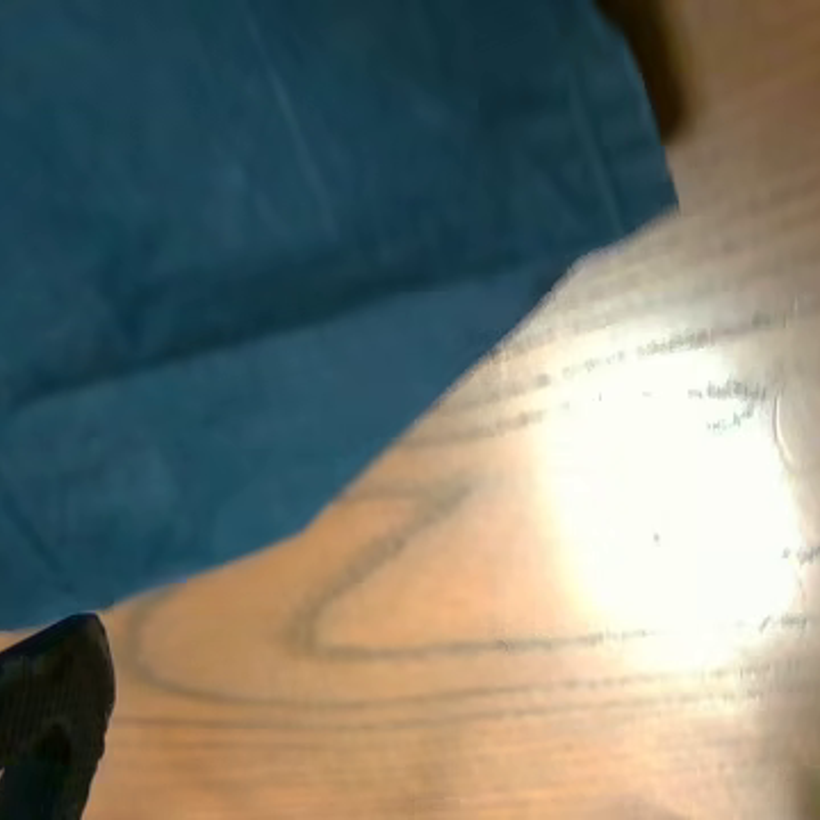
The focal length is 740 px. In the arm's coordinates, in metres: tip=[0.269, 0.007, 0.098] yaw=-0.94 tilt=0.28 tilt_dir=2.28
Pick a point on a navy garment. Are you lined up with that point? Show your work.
Navy garment: pixel (156, 231)
Going straight down, the gripper lands at: (593, 361)
Offset right in the image ~ -0.129 m
Offset up in the image ~ 0.026 m
Image right, in the arm's axes = (cos(yaw), sin(yaw)) = (cos(-0.94), sin(-0.94)) = (0.590, -0.808)
Image up, in the arm's axes = (-sin(yaw), cos(yaw)) = (0.808, 0.590)
Move = offset right * image right + offset up * image up = -0.129 * (0.590, -0.808) + 0.026 * (0.808, 0.590) = (-0.055, 0.120) m
Goal = tip + move = (0.269, 0.007) + (-0.055, 0.120) = (0.214, 0.127) m
Length of the move = sqrt((-0.055)**2 + 0.120**2) = 0.132 m
Lined up (within 0.02 m)? 0.132 >= 0.02, so no
